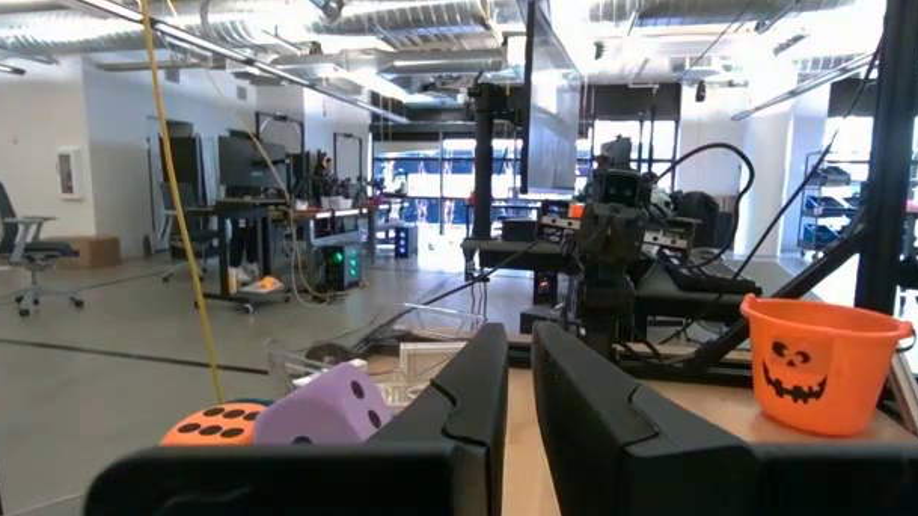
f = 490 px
(1) Could you tell me how far to the left or right the purple die is from the fingers (centimetres)? Reply in plain English.
Solution: For the purple die: 11.0cm left.
(2) Where is the purple die vertically relative to where my hand is pointing, in the wrist camera image (centimetres)? Reply in plain English.
Solution: Shift 17.5cm down to line up.
(3) how far do the fingers have to go forward to get to the purple die
Answer in centimetres. Reply in plain English.
Solution: 19.7cm from the fingertips.
